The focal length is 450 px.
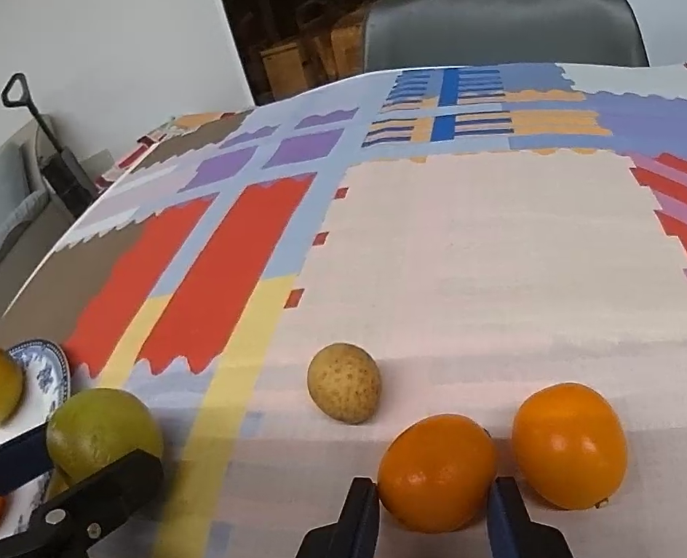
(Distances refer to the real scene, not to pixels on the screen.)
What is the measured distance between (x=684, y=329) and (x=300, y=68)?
1.248 m

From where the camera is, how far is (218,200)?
0.345 m

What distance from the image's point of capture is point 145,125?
5.319 ft

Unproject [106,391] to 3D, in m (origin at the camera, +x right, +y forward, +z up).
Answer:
(-0.091, 0.150, -0.036)

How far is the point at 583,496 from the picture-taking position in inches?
3.71

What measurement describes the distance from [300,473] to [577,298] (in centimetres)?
12.9

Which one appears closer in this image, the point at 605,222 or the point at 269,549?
the point at 269,549

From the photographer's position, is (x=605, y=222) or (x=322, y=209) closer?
(x=605, y=222)

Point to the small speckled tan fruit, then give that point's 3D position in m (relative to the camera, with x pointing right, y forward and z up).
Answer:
(346, 383), at (0.001, 0.143, -0.033)

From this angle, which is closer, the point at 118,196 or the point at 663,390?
the point at 663,390

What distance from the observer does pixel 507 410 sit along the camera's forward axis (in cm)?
13.8

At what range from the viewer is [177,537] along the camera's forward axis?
0.136m

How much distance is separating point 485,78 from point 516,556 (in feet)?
1.539

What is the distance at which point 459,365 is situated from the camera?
0.158 metres

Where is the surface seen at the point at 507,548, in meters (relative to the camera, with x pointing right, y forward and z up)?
(0.033, 0.078, -0.056)

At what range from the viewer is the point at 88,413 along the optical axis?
137mm

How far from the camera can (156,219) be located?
0.365 m

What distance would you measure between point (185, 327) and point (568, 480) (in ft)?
0.644
